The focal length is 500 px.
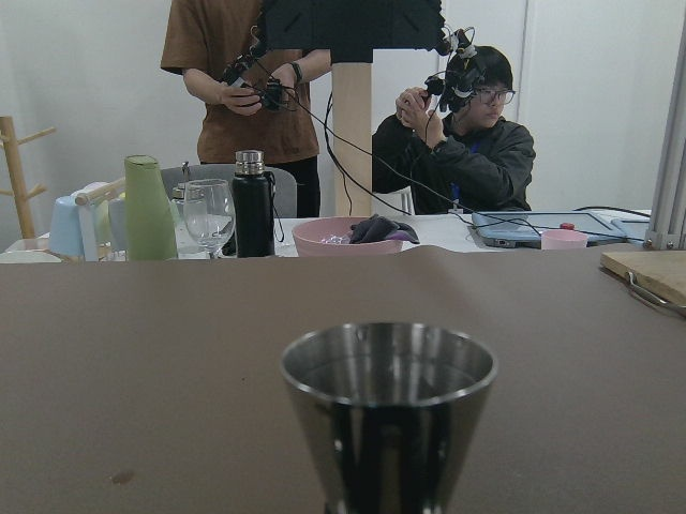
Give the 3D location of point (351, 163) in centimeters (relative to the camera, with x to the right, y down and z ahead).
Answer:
(1.9, -24.3, 125.2)

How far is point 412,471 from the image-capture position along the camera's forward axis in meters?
0.183

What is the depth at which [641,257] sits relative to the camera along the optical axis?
0.616 metres

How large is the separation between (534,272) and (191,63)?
134.0 centimetres

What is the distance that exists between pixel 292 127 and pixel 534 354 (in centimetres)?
131.3

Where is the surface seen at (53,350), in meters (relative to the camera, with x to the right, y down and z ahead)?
(-0.256, 0.080, 0.439)

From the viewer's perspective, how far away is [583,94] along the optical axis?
2621 millimetres

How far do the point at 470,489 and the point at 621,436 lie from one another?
4.62 inches

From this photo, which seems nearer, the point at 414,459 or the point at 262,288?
the point at 414,459

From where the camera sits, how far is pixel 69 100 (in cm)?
237.6

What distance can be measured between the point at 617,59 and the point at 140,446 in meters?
2.973

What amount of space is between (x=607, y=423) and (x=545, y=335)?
131 millimetres

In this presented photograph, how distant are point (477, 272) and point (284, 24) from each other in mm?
835

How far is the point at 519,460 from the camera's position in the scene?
302 millimetres

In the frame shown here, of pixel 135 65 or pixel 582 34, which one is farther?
pixel 582 34

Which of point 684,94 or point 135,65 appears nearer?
point 684,94

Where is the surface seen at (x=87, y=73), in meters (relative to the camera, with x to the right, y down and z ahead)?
(-1.209, -0.882, 2.345)

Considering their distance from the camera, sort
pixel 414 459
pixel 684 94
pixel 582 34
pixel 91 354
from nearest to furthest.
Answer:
pixel 414 459 < pixel 91 354 < pixel 684 94 < pixel 582 34

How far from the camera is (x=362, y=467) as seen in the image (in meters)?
0.185

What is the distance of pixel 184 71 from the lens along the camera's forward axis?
1565 mm

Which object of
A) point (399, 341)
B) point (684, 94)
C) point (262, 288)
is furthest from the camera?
point (684, 94)

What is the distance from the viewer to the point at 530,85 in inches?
102.05

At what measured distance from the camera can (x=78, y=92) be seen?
237.0cm
